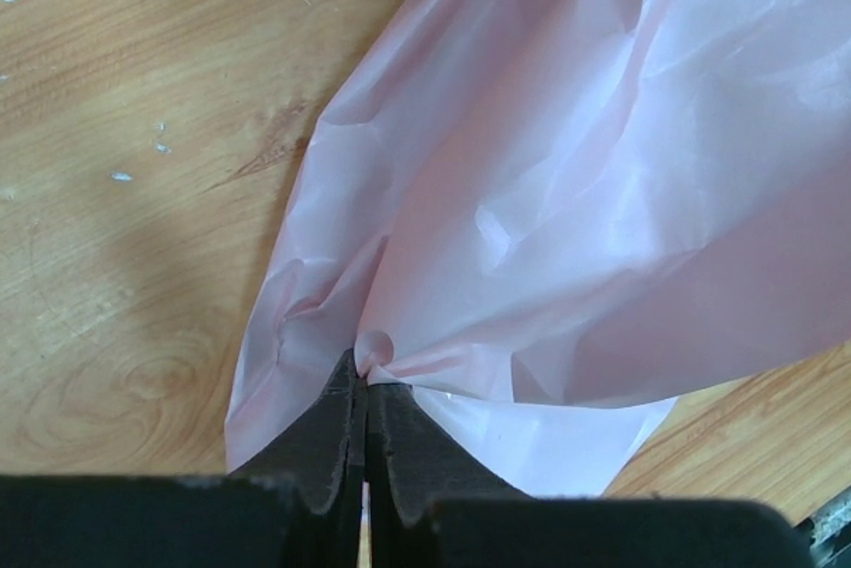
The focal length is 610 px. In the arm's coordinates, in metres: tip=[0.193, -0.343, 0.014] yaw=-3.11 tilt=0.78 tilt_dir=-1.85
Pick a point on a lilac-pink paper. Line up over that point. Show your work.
Lilac-pink paper: at (623, 198)
Spot straight below the gripper: (357, 355)
Gap right in the image ~ 0.055 m
Gap up in the image ~ 0.040 m
Image right, in the arm's axes = (cos(yaw), sin(yaw)) = (cos(-3.11), sin(-3.11)) = (-1.000, -0.032)
Image up, in the arm's axes = (-sin(yaw), cos(yaw)) = (0.032, -1.000)
Move = gap right * image right + gap up * image up = 0.055 * (-1.000, -0.032) + 0.040 * (0.032, -1.000) = (-0.054, -0.042) m
New position = tip + move = (0.193, -0.343) + (-0.054, -0.042) = (0.139, -0.385) m
Distance to move = sqrt((-0.054)**2 + (-0.042)**2) = 0.068 m
Lined up before the move (within 0.02 m)? 0.068 >= 0.02, so no
